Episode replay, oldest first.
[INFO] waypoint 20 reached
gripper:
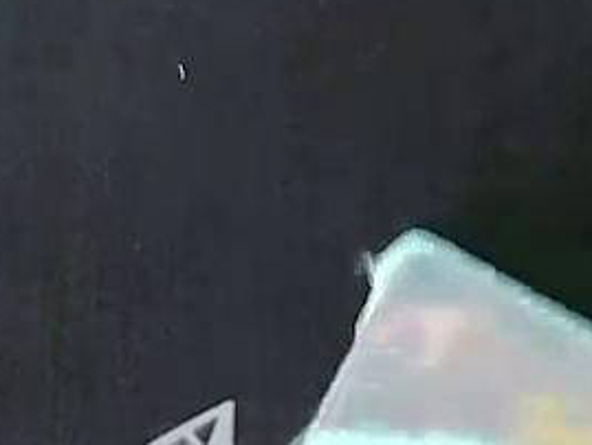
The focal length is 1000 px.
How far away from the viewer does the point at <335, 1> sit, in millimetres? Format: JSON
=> {"answer_mm": 300}
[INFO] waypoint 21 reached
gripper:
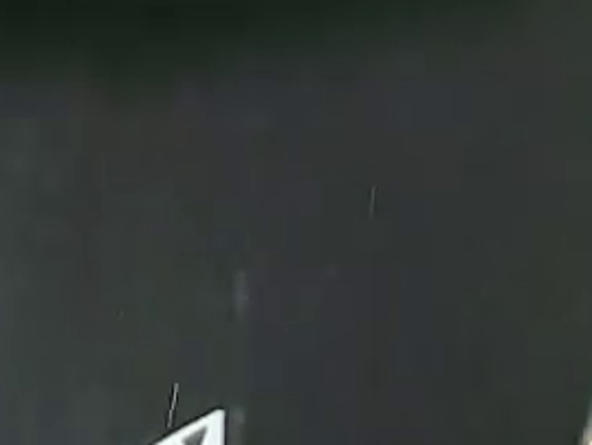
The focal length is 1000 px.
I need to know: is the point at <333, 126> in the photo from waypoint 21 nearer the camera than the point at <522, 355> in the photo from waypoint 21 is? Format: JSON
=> {"answer": false}
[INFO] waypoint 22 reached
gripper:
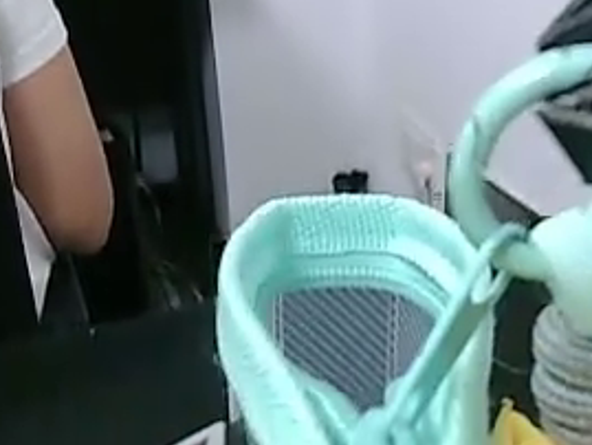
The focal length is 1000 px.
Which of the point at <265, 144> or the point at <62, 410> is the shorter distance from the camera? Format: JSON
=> {"answer": "point at <62, 410>"}
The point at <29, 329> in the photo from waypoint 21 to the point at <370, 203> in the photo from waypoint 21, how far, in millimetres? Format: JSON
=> {"answer_mm": 128}
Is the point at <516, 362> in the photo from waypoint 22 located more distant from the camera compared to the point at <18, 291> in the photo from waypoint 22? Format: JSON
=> {"answer": false}
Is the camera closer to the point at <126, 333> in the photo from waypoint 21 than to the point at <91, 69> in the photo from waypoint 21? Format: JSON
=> {"answer": true}
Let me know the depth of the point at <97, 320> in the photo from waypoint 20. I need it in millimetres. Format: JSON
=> {"answer_mm": 284}
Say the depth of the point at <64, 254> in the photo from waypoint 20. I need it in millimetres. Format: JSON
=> {"answer_mm": 287}
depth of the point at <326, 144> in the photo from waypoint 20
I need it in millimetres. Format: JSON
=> {"answer_mm": 293}
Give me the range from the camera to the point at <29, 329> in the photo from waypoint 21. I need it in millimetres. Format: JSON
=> {"answer_mm": 325}
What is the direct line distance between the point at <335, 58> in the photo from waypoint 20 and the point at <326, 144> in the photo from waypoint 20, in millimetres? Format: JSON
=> {"answer_mm": 26}
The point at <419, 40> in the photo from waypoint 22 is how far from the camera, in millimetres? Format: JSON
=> {"answer_mm": 1602}
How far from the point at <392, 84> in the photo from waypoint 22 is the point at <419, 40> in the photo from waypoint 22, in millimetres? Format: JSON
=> {"answer_mm": 144}
